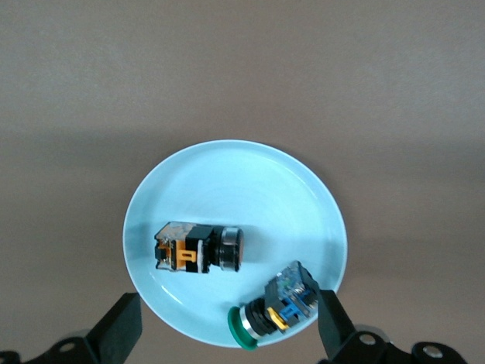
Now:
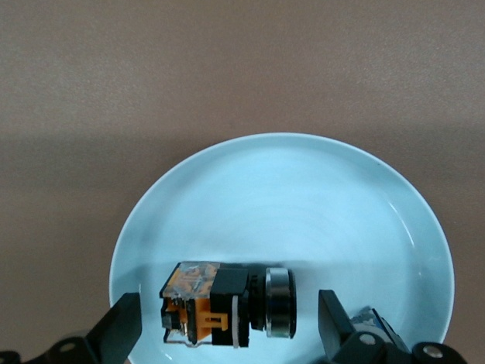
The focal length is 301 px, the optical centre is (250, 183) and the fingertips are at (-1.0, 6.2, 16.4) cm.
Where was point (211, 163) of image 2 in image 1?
[192, 156]
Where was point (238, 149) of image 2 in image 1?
[210, 148]
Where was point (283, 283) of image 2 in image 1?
[232, 237]
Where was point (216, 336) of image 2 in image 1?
[188, 266]
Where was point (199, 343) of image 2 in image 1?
[178, 270]
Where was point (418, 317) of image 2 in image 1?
[327, 269]
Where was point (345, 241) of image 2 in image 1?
[280, 213]
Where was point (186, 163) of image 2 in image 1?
[175, 155]
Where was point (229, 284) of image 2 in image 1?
[198, 233]
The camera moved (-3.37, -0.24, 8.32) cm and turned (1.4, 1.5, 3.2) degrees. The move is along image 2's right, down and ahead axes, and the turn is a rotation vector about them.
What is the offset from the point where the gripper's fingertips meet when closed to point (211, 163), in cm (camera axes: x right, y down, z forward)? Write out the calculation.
Same point in image 1: (192, 156)
Lens distortion: small
Without the rotation = (192, 156) rotated by (-1.4, -1.5, -3.2) degrees = (183, 167)
Shift in x = 183 − 211 = -28 px
Pixels from centre = 183 − 250 = -67 px
Depth = (focal length × move right − pixels from centre × move ahead) / shift = (301 × (-3.37) − (-67) × 8.32) / (-28) = (-1014.37 − (-557.44)) / (-28) = -456.93 / (-28) = 16.3 cm
Right of the camera = (x − centre x) × depth / focal length = (211 − 250) × 16.3 / 301 = -2.1 cm
Down from the camera = (y − centre y) × depth / focal length = (163 − 183) × 16.3 / 301 = -1.1 cm
From the fingertips = (right, down, depth) − fingertips = (-2.1, -1.1, 16.3) − (-1.0, 6.2, 16.4) = (-1.1, -7.3, -0.1) cm
If I closed now, would that point be between the fingertips? no
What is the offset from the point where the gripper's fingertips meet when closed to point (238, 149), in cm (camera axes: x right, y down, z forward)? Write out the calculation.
Same point in image 1: (210, 148)
Lens distortion: small
Without the rotation = (210, 148) rotated by (-1.4, -1.5, -3.2) degrees = (200, 158)
Shift in x = 200 − 238 = -38 px
Pixels from centre = 200 − 250 = -50 px
Depth = (focal length × move right − pixels from centre × move ahead) / shift = (301 × (-3.37) − (-50) × 8.32) / (-38) = (-1014.37 − (-416)) / (-38) = -598.37 / (-38) = 15.7 cm
Right of the camera = (x − centre x) × depth / focal length = (238 − 250) × 15.7 / 301 = -0.6 cm
Down from the camera = (y − centre y) × depth / focal length = (149 − 183) × 15.7 / 301 = -1.8 cm
From the fingertips = (right, down, depth) − fingertips = (-0.6, -1.8, 15.7) − (-1.0, 6.2, 16.4) = (0.4, -8.0, -0.7) cm
If I closed now, would that point be between the fingertips? no
